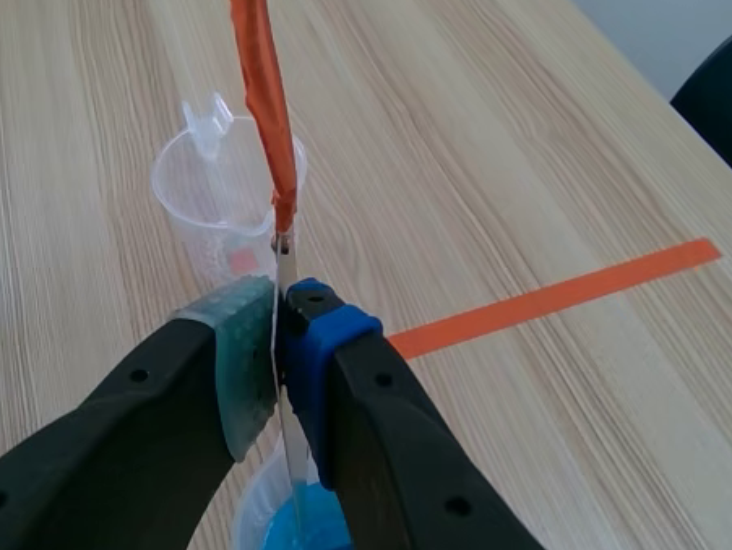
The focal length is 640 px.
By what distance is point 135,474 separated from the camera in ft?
0.260

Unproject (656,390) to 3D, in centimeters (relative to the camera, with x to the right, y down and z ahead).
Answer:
(18.3, 7.3, 40.5)

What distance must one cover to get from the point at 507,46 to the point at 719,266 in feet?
0.929

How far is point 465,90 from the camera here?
0.570 meters

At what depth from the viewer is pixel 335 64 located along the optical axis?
0.590 metres

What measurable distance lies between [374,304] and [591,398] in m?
0.153

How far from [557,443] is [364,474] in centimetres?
33.1

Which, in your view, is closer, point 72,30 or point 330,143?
point 330,143

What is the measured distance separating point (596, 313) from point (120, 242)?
13.57 inches

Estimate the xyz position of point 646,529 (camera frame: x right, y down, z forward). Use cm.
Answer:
(15.7, 14.3, 35.6)

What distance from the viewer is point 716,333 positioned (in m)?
0.429

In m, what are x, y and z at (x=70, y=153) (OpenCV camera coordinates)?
(-0.246, -0.101, 0.520)

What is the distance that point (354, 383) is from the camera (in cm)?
8.9

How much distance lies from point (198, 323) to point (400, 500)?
0.049 metres

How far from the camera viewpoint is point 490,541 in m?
0.062

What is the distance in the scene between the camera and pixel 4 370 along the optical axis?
1.329ft

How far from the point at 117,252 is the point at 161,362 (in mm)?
404

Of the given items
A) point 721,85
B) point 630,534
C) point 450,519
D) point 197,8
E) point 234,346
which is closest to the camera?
point 450,519

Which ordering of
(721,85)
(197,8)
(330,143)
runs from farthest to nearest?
(197,8) → (721,85) → (330,143)

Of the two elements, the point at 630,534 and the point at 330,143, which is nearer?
the point at 630,534

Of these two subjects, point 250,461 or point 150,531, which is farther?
point 250,461

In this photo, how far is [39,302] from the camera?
1.433ft

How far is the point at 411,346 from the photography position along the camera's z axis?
0.419 meters
